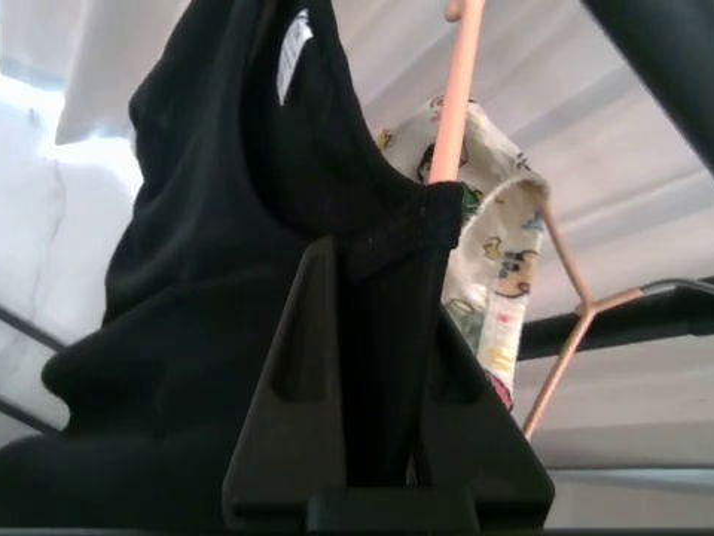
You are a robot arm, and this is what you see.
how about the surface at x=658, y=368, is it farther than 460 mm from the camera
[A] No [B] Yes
B
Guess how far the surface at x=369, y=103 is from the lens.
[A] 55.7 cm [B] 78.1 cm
B
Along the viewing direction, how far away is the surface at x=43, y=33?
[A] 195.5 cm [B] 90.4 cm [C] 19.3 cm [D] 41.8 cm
B
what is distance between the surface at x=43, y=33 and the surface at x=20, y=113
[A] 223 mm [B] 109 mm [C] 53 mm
A
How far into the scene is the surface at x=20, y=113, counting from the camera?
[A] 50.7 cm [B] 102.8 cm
B
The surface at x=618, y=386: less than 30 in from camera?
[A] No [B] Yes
A
